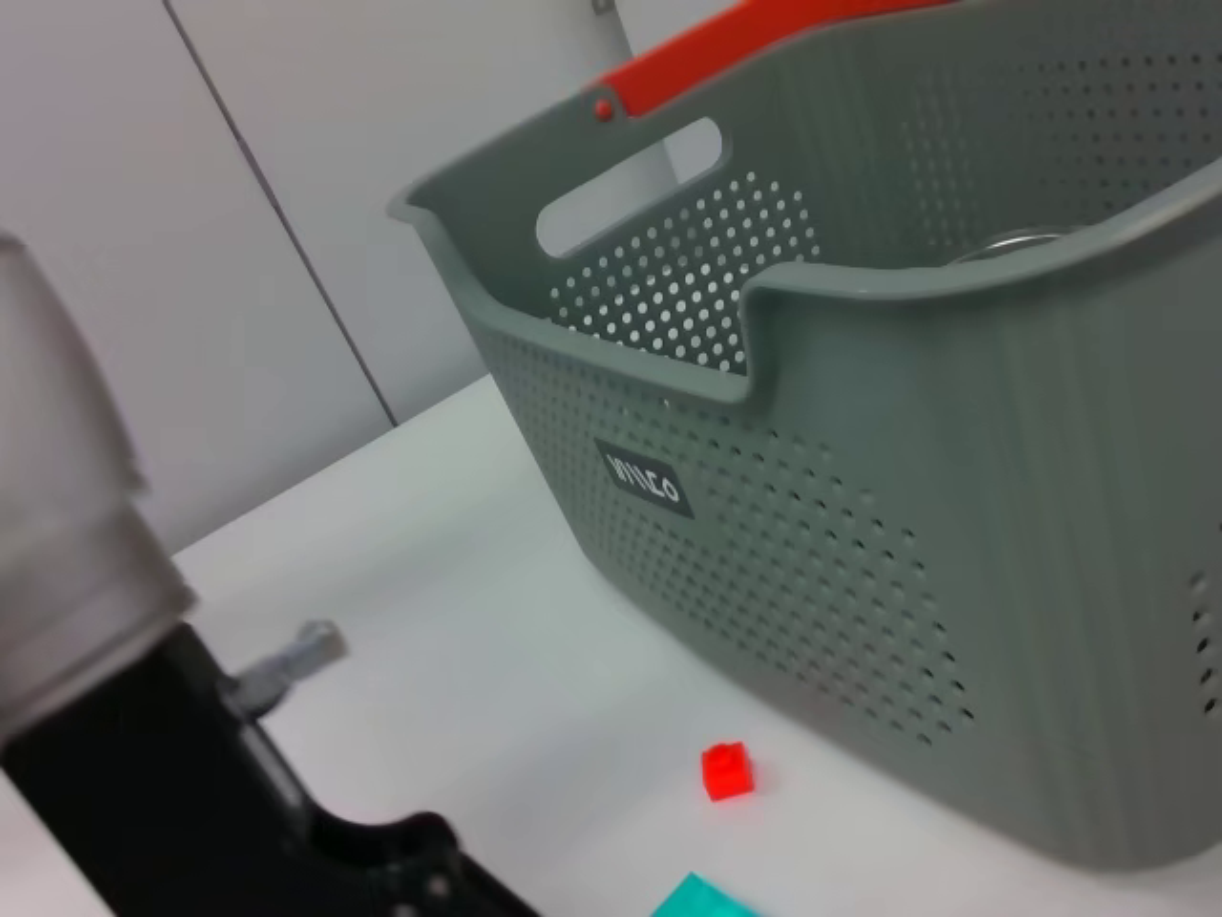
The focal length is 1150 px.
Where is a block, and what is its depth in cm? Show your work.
Location: (726, 770)
Edge pixels: (723, 742), (731, 796)
Size in pixels = √((731 - 723)² + (796 - 742)²) = 55 px
Actual size ≈ 1.8 cm
Depth = focal length · actual size / size in pixels = 1150 · 1.8 / 55 = 37.6 cm
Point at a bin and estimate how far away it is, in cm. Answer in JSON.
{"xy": [917, 497], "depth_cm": 26.7}
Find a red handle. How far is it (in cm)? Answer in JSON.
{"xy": [764, 39], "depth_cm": 55.7}
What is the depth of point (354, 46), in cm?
74.6
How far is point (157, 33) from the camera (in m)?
0.696
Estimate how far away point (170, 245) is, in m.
0.732
